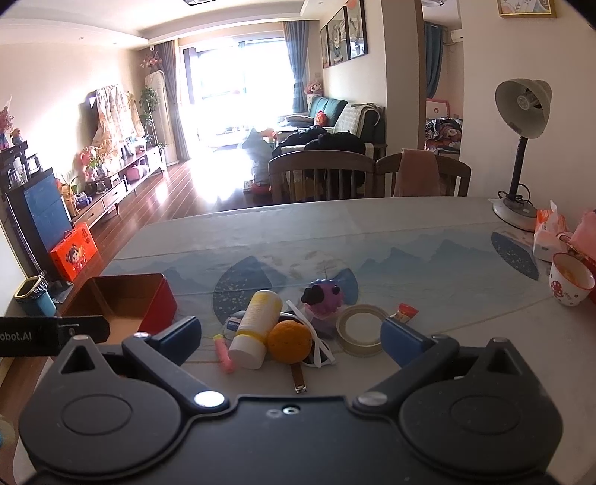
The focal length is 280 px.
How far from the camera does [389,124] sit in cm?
196.6

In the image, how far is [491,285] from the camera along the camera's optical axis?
412mm

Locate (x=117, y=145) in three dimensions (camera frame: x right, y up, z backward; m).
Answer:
(-2.356, 1.468, -2.968)

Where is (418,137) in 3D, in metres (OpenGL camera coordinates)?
(1.056, 0.992, -2.020)

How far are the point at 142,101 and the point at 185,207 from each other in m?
2.426

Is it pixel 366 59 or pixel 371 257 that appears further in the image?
pixel 366 59

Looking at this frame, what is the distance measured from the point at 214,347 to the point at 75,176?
317.2 centimetres

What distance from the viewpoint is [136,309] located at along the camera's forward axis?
42.6cm

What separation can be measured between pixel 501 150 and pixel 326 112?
2.633 m

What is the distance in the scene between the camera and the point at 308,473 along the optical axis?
0.121 feet

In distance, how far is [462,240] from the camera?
1.766 ft

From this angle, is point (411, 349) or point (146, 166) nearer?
point (411, 349)

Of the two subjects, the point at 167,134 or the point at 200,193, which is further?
the point at 167,134

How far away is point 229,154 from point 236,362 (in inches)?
134.39

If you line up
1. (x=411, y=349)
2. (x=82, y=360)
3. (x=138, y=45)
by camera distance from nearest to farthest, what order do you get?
(x=82, y=360) → (x=411, y=349) → (x=138, y=45)

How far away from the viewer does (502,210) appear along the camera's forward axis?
0.600 metres

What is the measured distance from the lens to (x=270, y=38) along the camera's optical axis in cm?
372.4

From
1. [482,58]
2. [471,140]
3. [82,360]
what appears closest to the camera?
[82,360]

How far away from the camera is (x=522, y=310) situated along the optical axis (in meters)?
0.344

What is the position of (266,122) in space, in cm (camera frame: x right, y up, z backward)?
(-48.7, 237.4, -459.4)

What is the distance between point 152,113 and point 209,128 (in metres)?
1.167

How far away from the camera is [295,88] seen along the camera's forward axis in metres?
4.210

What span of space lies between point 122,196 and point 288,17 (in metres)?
3.620
